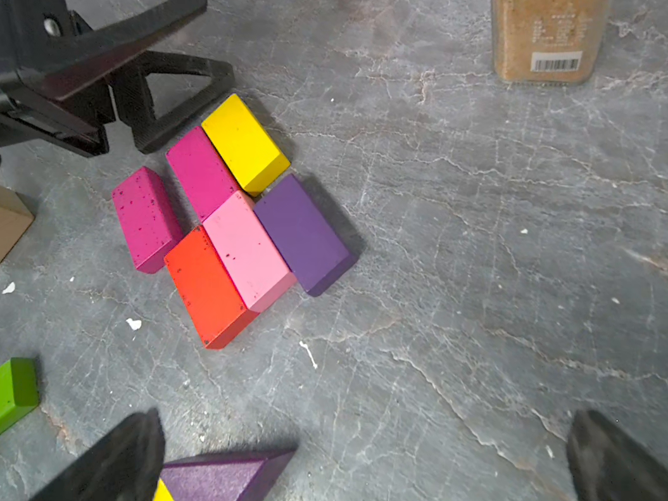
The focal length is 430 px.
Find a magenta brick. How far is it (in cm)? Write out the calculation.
Location: (207, 180)
Endpoints: (182, 186), (221, 160)
Apparent span = √((221 - 182)² + (186 - 160)²) = 47 px
Physical span ≈ 2.9 cm
Distance = focal length × physical span / apparent span = 430 × 2.9 / 47 = 26.5 cm
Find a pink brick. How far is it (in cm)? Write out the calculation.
Location: (152, 230)
Endpoints: (132, 175), (163, 264)
Apparent span = √((163 - 132)² + (264 - 175)²) = 94 px
Physical span ≈ 6.1 cm
Distance = focal length × physical span / apparent span = 430 × 6.1 / 94 = 27.9 cm
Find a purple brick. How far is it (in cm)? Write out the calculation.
Location: (308, 243)
Endpoints: (268, 192), (335, 279)
Apparent span = √((335 - 268)² + (279 - 192)²) = 110 px
Physical span ≈ 6.2 cm
Distance = focal length × physical span / apparent span = 430 × 6.2 / 110 = 24.2 cm
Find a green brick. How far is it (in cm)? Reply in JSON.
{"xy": [4, 396], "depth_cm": 24.8}
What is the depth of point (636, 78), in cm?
21.9
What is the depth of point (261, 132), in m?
0.259
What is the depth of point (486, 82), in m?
0.243
